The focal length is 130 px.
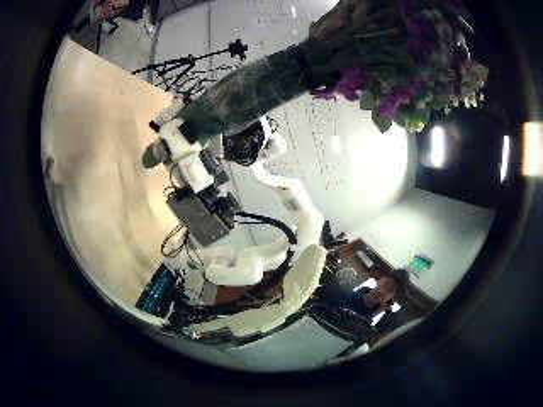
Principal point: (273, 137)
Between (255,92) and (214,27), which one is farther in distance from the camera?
(214,27)

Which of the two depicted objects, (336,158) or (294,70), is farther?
(336,158)

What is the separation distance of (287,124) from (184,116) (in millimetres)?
1133

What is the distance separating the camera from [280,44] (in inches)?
48.21

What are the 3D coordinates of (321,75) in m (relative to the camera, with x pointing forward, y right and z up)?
(0.076, 0.032, 0.041)

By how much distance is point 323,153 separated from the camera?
123.4 centimetres

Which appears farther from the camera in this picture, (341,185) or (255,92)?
(341,185)

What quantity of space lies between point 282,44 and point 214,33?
817 mm

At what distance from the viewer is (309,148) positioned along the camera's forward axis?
4.007ft

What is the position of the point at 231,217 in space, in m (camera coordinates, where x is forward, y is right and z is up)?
(0.126, -0.047, -0.091)

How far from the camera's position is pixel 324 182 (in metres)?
1.24

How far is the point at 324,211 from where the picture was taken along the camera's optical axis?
4.062ft

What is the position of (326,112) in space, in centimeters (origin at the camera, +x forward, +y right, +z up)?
(123.8, 54.2, 25.2)

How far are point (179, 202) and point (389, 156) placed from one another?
2.05 m

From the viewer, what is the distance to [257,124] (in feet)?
0.68

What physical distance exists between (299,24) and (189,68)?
1.41 metres

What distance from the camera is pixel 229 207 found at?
137 mm

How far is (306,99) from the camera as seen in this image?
122.0 cm

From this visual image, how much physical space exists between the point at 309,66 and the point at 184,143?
0.369 feet

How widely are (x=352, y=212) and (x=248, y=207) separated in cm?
122.7

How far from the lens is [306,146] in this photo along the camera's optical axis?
3.999ft
